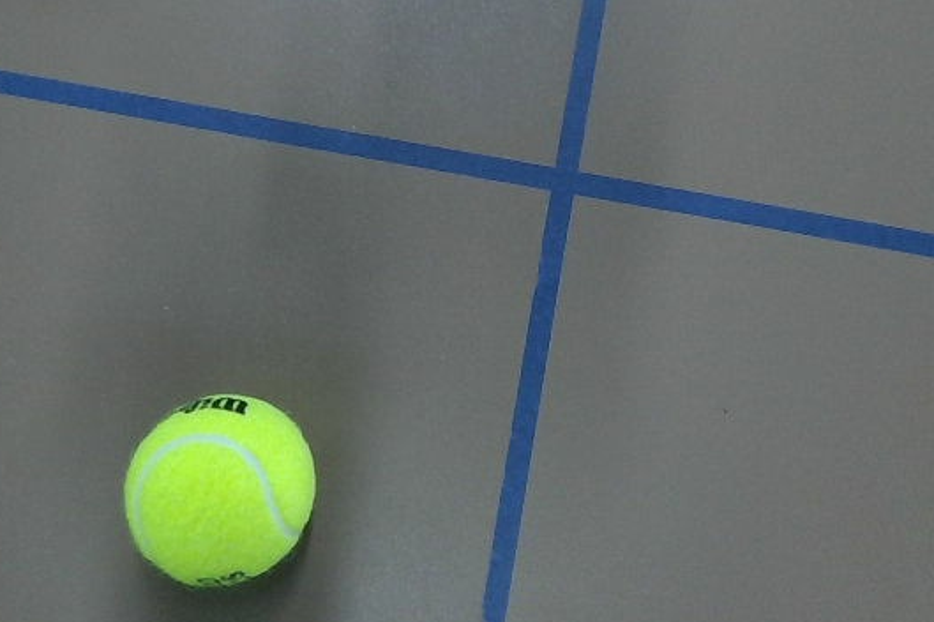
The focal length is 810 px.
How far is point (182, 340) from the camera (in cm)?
34.7
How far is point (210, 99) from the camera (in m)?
0.355
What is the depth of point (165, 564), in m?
0.286
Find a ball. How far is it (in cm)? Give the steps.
Pixel: (218, 490)
Opposite edges: (124, 490), (315, 490)
Apparent span = 315 - 124 = 191 px
Real span ≈ 6.7 cm
Distance = focal length × real span / apparent span = 810 × 6.7 / 191 = 28.4 cm
